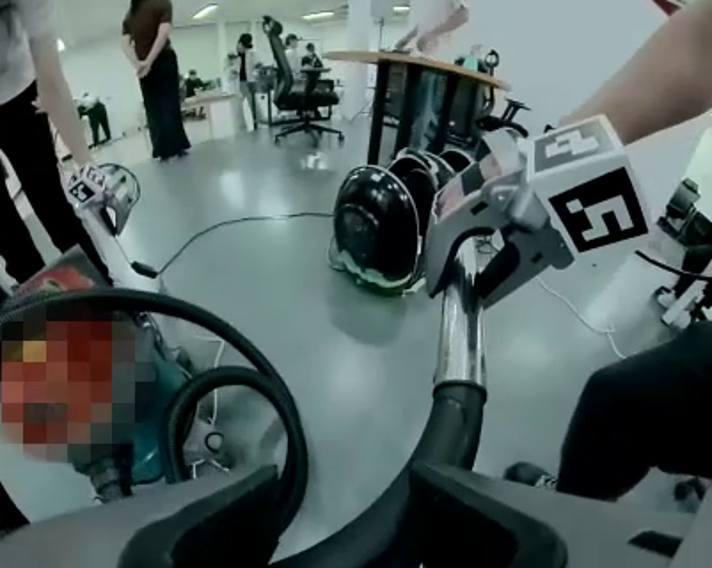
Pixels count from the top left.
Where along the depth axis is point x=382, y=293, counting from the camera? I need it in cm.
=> approximately 97.8 centimetres
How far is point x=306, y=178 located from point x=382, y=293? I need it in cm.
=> approximately 119.4 centimetres
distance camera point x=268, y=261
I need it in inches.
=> approximately 42.4 inches
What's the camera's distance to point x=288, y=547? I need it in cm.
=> approximately 37.8 centimetres
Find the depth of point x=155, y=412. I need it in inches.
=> approximately 14.4 inches
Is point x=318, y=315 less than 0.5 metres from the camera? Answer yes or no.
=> no
